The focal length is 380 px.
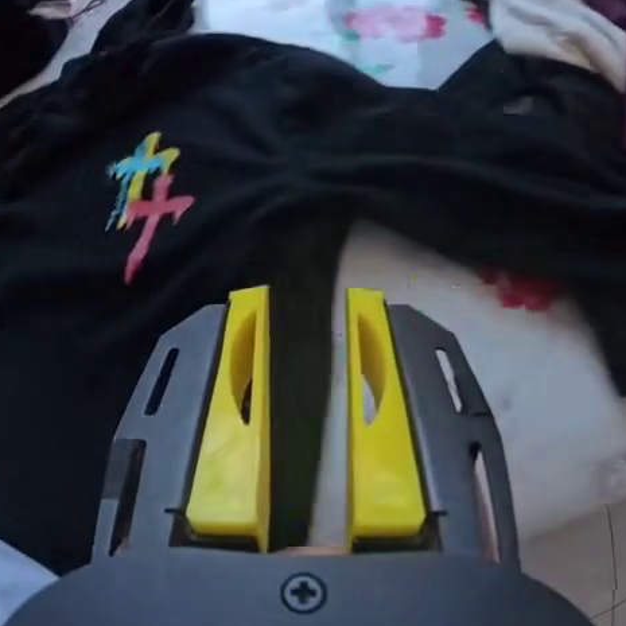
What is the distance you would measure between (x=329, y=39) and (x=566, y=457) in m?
0.539

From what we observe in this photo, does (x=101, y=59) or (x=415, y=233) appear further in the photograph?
(x=101, y=59)

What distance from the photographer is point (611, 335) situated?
23.7 cm

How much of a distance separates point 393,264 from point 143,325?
21.1 cm

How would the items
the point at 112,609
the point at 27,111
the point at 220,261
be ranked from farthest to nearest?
the point at 27,111 > the point at 220,261 > the point at 112,609

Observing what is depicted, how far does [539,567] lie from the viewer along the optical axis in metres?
0.212

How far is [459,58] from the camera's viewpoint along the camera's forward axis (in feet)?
1.304

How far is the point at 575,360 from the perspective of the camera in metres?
0.254

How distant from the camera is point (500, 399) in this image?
251 millimetres

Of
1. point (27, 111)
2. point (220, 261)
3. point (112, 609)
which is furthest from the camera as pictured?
point (27, 111)

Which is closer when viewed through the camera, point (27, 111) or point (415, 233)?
point (415, 233)

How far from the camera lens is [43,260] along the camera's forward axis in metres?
0.326

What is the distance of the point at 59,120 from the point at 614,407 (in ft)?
2.209

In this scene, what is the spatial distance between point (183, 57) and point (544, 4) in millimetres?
494

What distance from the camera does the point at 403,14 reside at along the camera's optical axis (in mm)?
449

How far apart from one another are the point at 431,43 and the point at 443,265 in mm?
343

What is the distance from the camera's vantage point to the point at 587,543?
0.213 meters

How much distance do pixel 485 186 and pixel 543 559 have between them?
0.284 meters

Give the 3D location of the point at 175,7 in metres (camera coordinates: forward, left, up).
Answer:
(0.477, 0.223, 0.509)

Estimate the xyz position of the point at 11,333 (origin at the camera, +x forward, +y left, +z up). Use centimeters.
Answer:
(30.1, 29.8, -2.2)

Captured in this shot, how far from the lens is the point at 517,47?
1.173 feet

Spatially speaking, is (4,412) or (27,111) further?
(27,111)

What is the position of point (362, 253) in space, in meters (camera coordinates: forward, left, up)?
(0.304, -0.041, 0.048)
